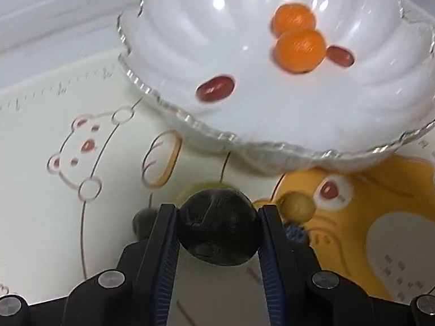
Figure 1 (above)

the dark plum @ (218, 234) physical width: 1 inch
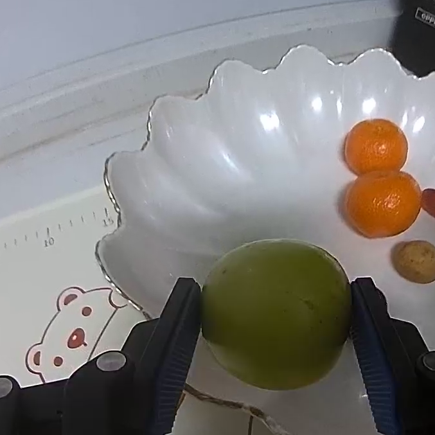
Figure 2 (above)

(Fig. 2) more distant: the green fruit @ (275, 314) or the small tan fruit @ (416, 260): the small tan fruit
